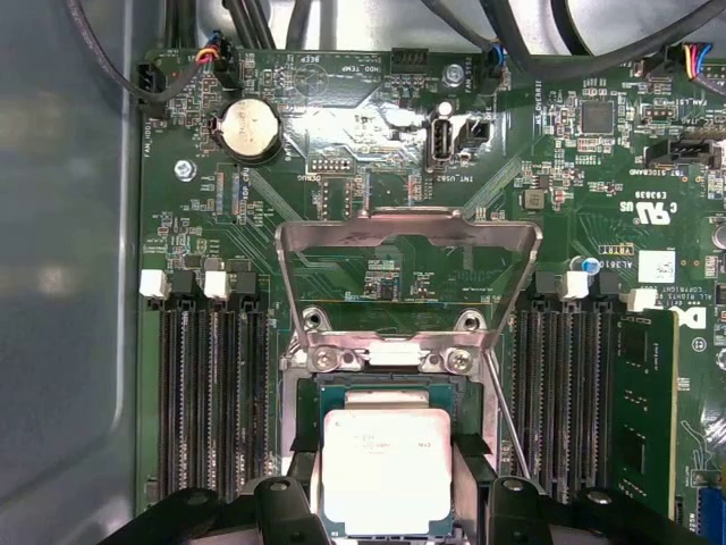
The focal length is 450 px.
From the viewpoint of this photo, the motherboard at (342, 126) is 6.3 inches away.
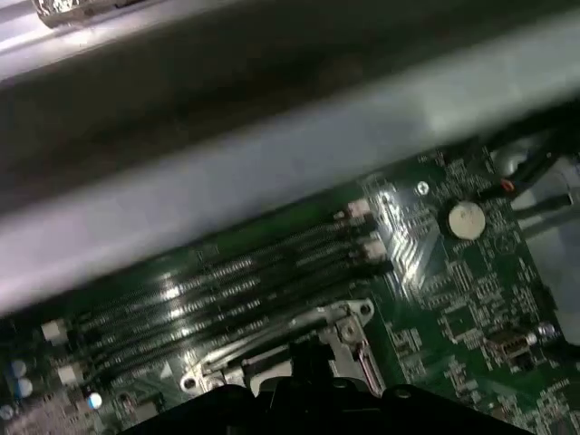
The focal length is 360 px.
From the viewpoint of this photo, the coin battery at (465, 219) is 7.3 inches away.
